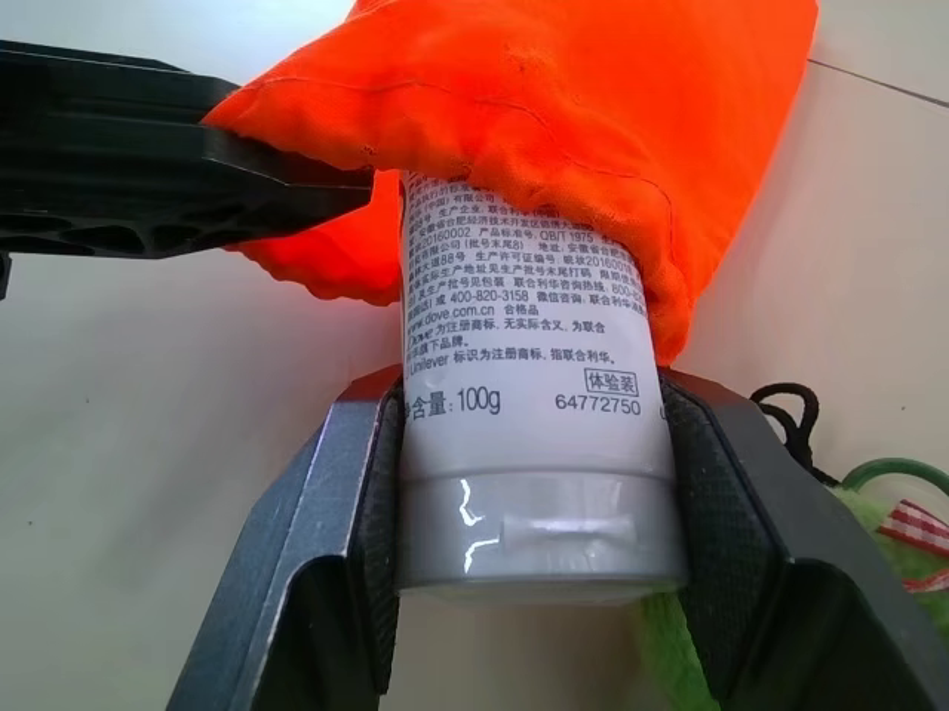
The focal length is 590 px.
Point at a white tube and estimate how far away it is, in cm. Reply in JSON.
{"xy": [518, 400], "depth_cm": 7.4}
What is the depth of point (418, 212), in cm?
9.1
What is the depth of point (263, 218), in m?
0.11
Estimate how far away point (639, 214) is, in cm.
8.6
